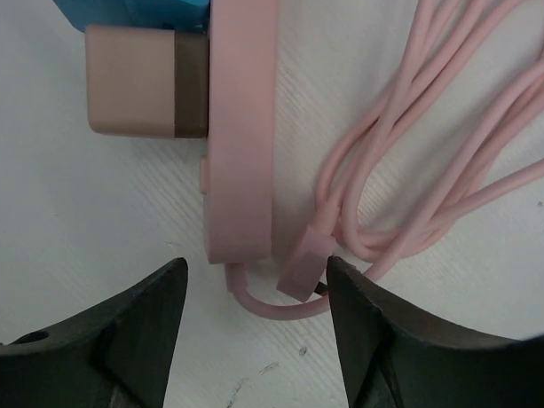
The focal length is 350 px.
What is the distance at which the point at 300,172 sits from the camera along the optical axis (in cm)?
18.4

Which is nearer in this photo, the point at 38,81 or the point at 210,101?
the point at 210,101

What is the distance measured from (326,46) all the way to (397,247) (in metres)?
0.111

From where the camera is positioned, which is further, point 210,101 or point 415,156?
point 415,156

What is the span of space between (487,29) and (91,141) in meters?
0.214

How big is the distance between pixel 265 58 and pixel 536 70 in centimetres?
14.3

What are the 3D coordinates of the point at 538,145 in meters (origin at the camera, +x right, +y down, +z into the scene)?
(0.141, -0.031, 0.180)

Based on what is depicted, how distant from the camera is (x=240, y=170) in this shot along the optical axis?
14.0 cm

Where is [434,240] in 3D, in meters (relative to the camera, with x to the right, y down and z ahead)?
(0.088, 0.020, 0.186)

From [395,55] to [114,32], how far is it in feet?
0.432

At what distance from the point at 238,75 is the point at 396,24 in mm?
97

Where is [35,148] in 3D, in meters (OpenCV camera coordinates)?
(-0.128, -0.030, 0.187)

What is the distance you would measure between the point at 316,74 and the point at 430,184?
3.30 inches

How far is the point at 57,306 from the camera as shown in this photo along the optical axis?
7.72 inches

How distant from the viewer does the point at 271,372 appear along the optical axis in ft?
0.646

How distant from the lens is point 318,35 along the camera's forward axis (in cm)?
17.7

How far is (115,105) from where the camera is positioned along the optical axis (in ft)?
0.432

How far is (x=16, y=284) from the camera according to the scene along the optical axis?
196mm

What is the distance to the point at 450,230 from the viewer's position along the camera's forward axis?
0.186m

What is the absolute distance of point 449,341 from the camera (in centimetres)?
6.6
